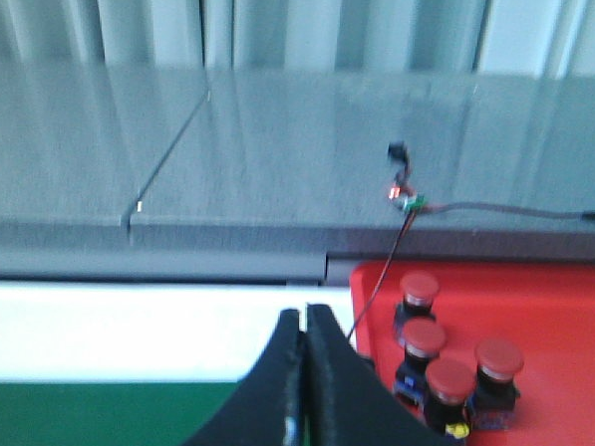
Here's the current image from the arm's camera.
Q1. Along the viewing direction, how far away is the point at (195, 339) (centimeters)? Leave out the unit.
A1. 52.5

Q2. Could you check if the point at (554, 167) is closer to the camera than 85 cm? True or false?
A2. true

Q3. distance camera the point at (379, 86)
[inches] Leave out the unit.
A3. 38.2

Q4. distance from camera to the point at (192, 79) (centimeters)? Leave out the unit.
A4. 98.7

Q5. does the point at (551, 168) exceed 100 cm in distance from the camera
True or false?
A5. false

